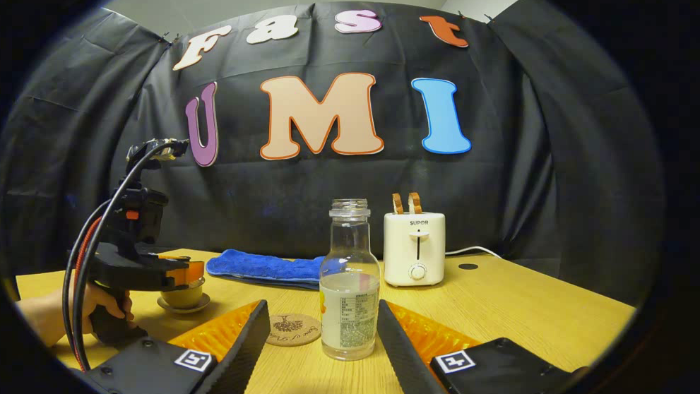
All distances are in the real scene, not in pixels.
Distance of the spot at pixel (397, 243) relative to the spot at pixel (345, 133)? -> approx. 37.6 centimetres
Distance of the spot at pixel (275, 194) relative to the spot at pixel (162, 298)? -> approx. 45.0 centimetres
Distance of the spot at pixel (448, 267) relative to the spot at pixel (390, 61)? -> approx. 75.3 centimetres
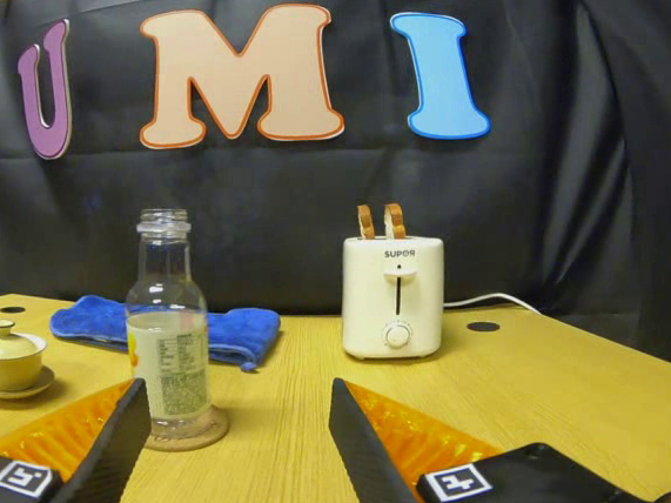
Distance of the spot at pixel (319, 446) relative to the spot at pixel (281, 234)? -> approx. 42.9 centimetres
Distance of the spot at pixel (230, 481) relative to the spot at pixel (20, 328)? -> approx. 48.4 centimetres
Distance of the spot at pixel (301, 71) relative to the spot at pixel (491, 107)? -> approx. 37.8 centimetres
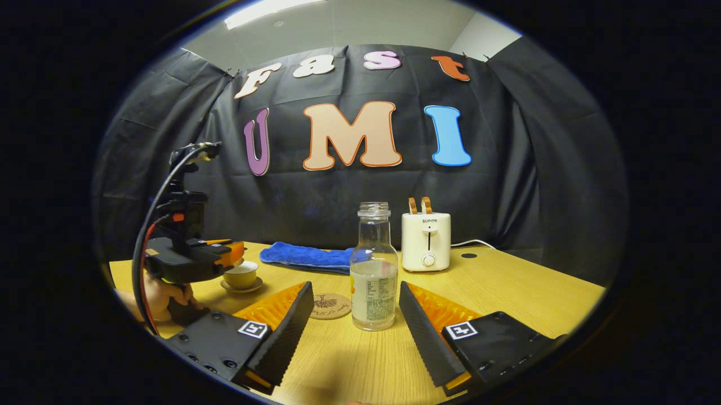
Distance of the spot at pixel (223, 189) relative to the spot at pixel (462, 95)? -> approx. 119.9 centimetres
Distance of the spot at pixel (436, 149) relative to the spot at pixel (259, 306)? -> approx. 69.3 centimetres
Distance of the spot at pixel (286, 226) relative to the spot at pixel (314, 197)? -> approx. 19.3 centimetres
